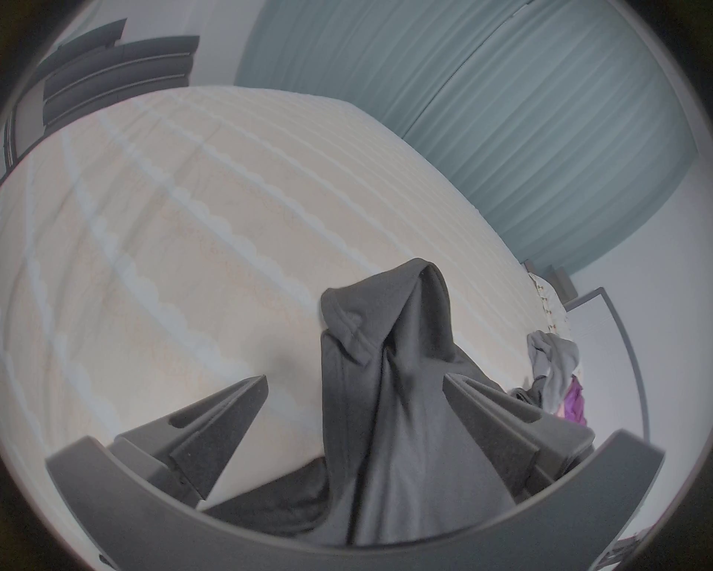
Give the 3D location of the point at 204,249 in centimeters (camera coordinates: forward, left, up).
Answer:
(12.2, 11.5, 2.7)

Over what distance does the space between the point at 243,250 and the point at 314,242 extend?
0.221 feet

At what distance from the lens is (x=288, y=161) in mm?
228

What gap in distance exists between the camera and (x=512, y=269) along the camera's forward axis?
27.21 inches

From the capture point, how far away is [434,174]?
2.389 ft

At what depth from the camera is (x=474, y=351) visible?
0.239m

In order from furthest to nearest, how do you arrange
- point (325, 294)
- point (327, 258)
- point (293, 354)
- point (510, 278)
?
point (510, 278) → point (327, 258) → point (325, 294) → point (293, 354)

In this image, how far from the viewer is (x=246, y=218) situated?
0.502 ft

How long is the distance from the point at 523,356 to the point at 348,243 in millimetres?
472

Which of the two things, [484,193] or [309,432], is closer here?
[309,432]

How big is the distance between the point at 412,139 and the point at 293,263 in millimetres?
1339

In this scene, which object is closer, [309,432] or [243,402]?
[243,402]

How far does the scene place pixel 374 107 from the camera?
3.181 ft

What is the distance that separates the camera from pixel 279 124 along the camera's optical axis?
276 mm

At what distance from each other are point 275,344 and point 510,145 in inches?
59.07

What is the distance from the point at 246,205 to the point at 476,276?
42.2 cm

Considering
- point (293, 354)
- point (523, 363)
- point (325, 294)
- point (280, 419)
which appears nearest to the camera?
point (280, 419)

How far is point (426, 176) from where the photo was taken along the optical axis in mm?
607

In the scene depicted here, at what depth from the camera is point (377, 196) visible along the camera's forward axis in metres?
0.300

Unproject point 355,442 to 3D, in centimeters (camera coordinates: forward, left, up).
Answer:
(10.9, 0.0, -10.7)

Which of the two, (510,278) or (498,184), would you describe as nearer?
(510,278)

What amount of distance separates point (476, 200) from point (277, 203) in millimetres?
1398

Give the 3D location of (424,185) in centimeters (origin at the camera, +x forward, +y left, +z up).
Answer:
(50.4, -20.0, 29.1)
